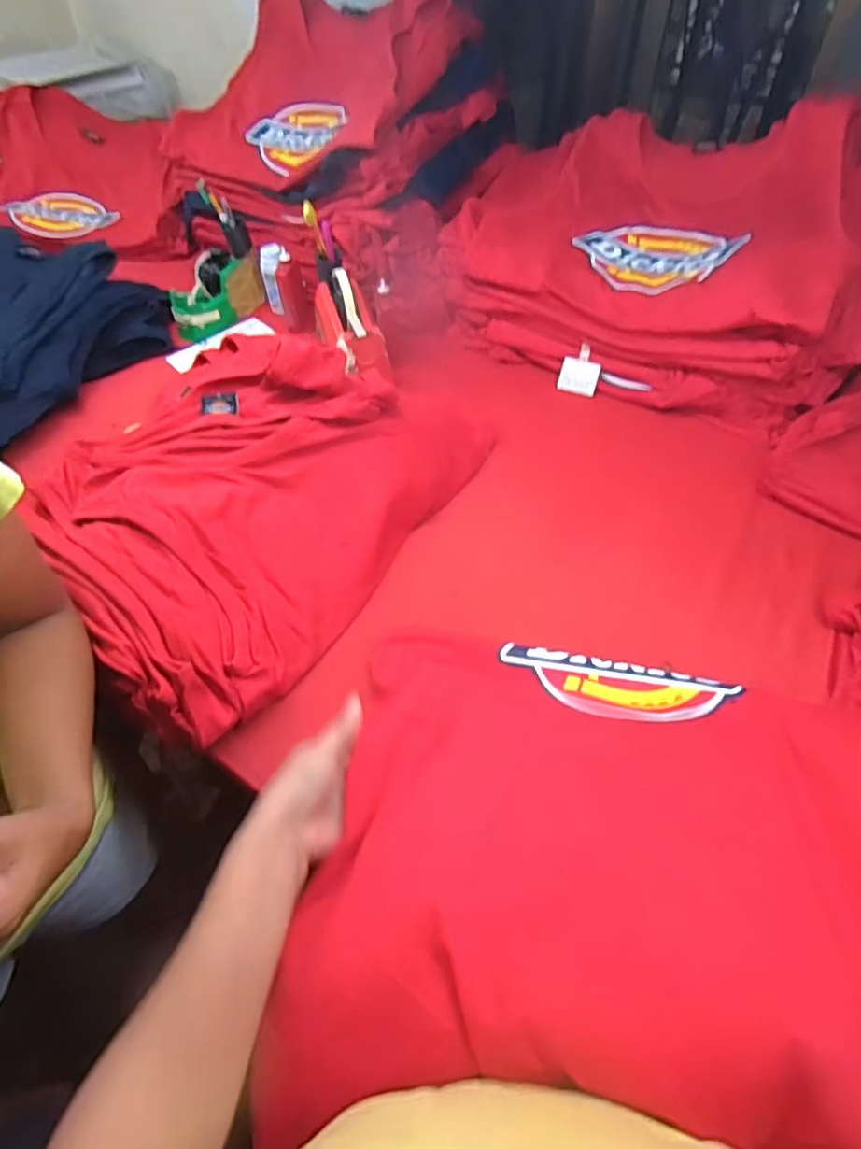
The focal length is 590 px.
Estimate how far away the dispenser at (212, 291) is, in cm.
98.7
